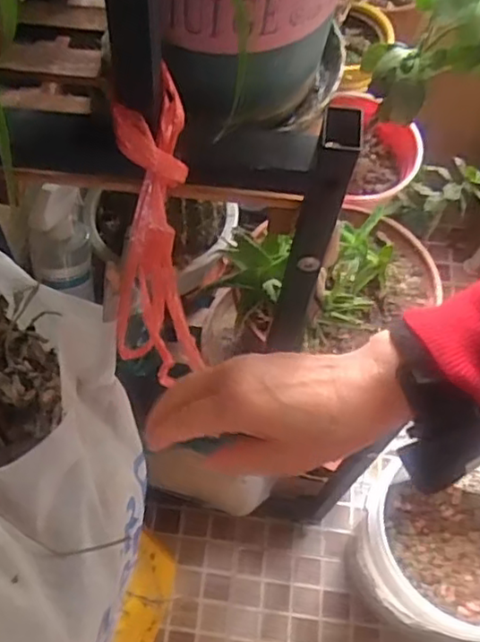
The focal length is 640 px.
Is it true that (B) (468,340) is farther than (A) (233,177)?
No

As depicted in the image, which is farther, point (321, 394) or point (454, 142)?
point (454, 142)

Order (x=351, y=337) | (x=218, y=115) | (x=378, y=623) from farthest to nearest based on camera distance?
(x=378, y=623) → (x=351, y=337) → (x=218, y=115)

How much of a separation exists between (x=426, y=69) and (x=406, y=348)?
49.2 cm

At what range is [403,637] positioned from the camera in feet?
3.60

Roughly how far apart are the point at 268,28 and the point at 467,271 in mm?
1179

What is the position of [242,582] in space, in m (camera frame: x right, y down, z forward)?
(0.003, 0.474, 1.124)

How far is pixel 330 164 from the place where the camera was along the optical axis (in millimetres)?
369

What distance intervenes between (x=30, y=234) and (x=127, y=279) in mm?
311

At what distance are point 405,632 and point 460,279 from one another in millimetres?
759

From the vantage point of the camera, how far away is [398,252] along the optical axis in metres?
0.73

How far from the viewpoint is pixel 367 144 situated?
84.8cm

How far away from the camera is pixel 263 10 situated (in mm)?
378

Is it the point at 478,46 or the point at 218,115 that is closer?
the point at 218,115

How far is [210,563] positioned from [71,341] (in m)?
0.83

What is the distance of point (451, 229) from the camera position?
4.970ft

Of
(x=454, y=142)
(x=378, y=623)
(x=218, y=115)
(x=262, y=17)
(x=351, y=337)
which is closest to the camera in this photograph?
(x=262, y=17)

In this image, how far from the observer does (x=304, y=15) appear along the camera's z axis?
40.2 centimetres

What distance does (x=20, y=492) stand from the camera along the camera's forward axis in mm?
359

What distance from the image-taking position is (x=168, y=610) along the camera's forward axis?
3.543ft

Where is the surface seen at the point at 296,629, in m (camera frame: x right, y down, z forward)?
(0.099, 0.542, 1.090)

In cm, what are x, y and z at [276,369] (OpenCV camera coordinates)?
(2.0, 2.9, 36.6)

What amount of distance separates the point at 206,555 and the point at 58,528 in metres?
0.82
